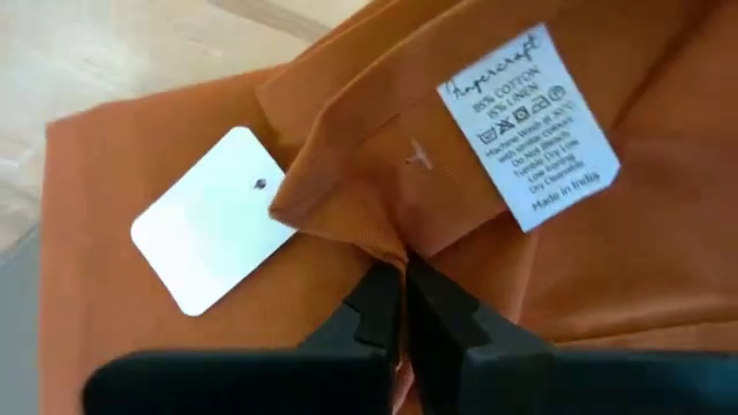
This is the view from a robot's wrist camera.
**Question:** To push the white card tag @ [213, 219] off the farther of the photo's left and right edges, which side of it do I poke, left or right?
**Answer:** left

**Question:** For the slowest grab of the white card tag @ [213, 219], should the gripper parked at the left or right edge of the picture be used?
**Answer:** right

